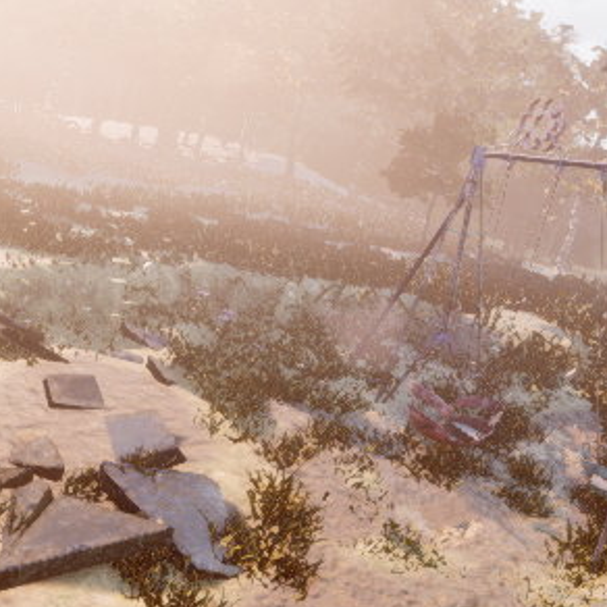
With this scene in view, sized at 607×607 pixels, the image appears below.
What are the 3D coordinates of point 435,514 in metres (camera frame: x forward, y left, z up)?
(12.32, -2.24, -3.45)

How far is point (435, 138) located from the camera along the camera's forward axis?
38.8 metres

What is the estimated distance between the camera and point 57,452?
33.4 ft

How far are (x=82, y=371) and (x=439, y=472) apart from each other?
7.27m

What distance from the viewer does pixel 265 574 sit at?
8.90 m

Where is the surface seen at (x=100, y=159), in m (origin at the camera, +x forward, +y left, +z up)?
(55.99, 17.60, 12.72)

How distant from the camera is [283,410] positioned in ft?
46.8

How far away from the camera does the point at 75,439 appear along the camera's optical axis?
439 inches

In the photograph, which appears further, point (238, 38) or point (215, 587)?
point (238, 38)

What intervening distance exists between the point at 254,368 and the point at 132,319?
164 inches

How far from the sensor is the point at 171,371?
15.0m

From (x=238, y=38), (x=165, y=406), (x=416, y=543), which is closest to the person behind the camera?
(x=416, y=543)

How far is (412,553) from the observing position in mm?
10050

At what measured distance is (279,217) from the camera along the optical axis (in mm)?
48081

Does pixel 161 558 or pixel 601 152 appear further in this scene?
pixel 601 152

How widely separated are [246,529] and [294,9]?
62511 millimetres

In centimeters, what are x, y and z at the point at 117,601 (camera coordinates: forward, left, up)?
(787, 201, -310)

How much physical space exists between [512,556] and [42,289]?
40.7ft

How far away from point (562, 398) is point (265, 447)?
9867 millimetres

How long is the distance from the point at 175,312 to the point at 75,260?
3.25m

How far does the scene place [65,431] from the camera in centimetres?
1134

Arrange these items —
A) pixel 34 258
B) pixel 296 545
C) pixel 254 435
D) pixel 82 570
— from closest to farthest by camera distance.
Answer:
pixel 82 570
pixel 296 545
pixel 254 435
pixel 34 258

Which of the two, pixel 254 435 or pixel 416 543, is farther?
pixel 254 435
